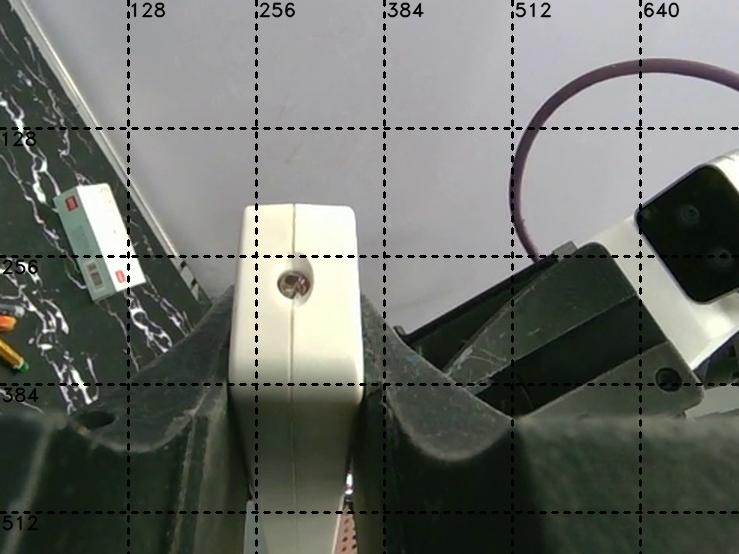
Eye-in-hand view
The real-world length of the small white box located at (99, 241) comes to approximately 11.4 centimeters.
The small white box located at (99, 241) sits 62.3 centimeters from the camera.
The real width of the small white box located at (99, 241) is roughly 5.8 centimeters.
